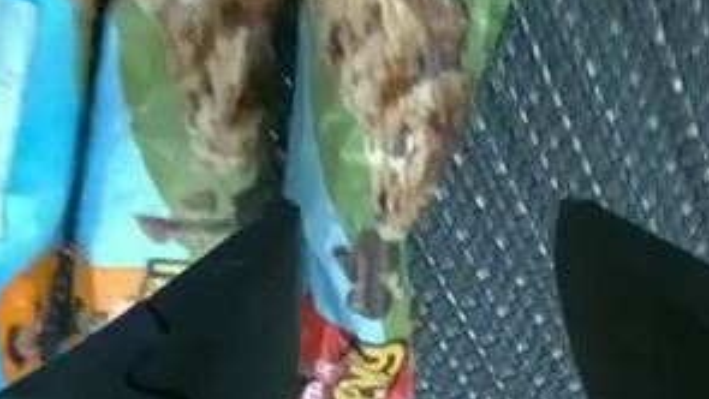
Estimate the camera's range to the spot at pixel x=517, y=251. I need it in cm. Tell me briefly. Approximately 15.8 cm.
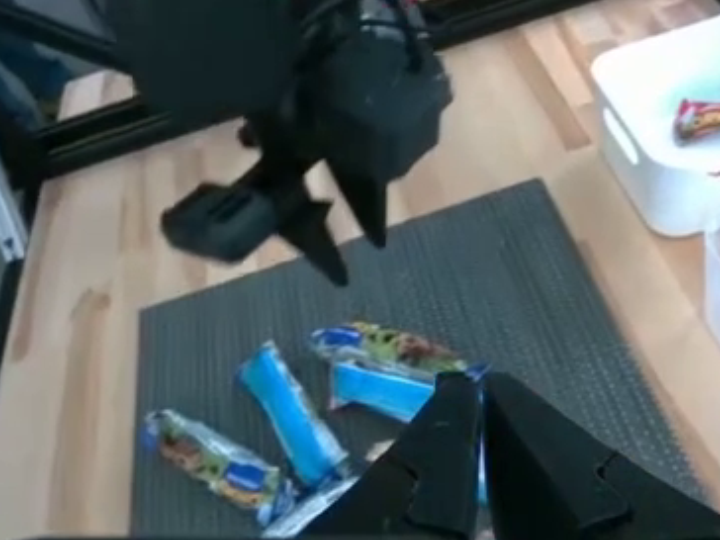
Estimate the camera's range to the spot at pixel x=580, y=4. I need it in cm. Tell me briefly. Approximately 66.3 cm.
